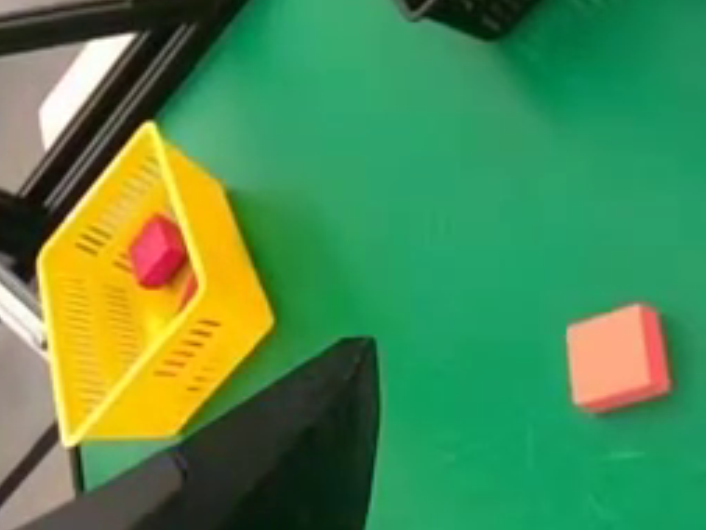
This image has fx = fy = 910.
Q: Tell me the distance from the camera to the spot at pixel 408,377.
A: about 384 millimeters
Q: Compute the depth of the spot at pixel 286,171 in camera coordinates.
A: about 504 millimeters
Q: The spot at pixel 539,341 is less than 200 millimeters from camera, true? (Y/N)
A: N
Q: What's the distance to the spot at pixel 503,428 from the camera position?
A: about 340 millimeters
